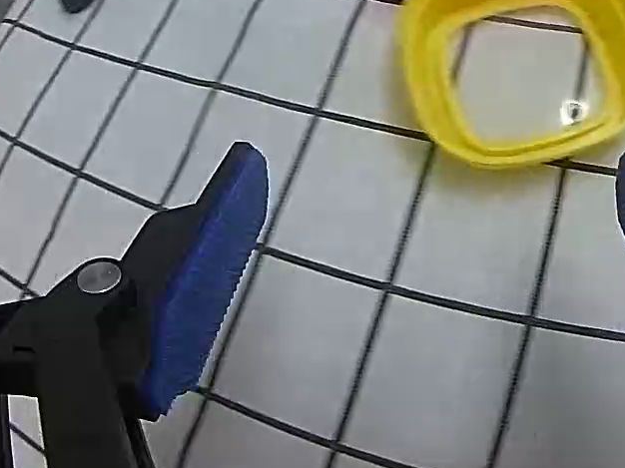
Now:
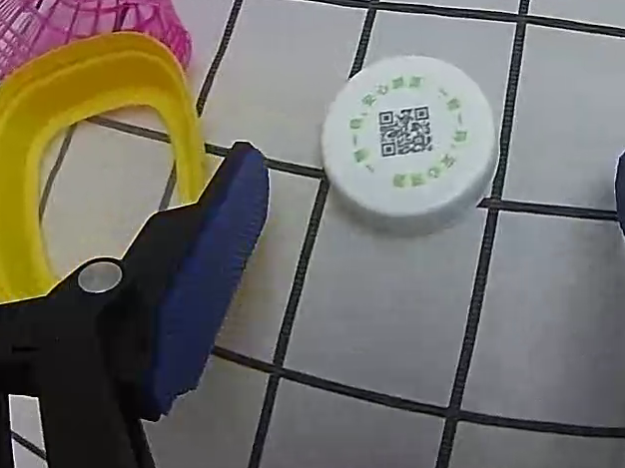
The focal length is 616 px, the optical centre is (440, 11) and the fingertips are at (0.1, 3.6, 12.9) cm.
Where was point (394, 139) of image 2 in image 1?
out of view
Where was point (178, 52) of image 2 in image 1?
out of view
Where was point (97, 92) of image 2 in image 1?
out of view
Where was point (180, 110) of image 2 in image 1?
[598, 3]
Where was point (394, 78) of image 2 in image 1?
out of view
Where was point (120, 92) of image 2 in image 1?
out of view
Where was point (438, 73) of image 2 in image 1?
out of view
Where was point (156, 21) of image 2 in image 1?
out of view
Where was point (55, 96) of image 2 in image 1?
out of view
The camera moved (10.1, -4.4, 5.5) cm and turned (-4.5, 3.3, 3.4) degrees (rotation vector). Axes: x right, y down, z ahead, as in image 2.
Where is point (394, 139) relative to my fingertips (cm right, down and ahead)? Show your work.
In image 1: out of view, so can't triangulate
Estimated depth ~ 12.7 cm
Right of the camera = (x - centre x) * depth / focal length = (394 - 440) * 12.7 / 616 = -0.9 cm
Down from the camera = (y - centre y) * depth / focal length = (139 - 11) * 12.7 / 616 = 2.6 cm
Offset = (right, down, depth) - fingertips = (-0.9, 2.6, 12.7) - (0.1, 3.6, 12.9) = (-1.0, -1.0, -0.2) cm
Between the fingers? yes
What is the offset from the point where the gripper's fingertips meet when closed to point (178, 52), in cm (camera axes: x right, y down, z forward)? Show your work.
In image 1: out of view, so can't triangulate
Estimated depth ~ 14.5 cm
Right of the camera ~ -6.6 cm
Down from the camera ~ 1.0 cm
Offset = (right, down, depth) - fingertips = (-6.6, 1.0, 14.5) - (0.1, 3.6, 12.9) = (-6.7, -2.6, 1.6) cm
Between the fingers? no
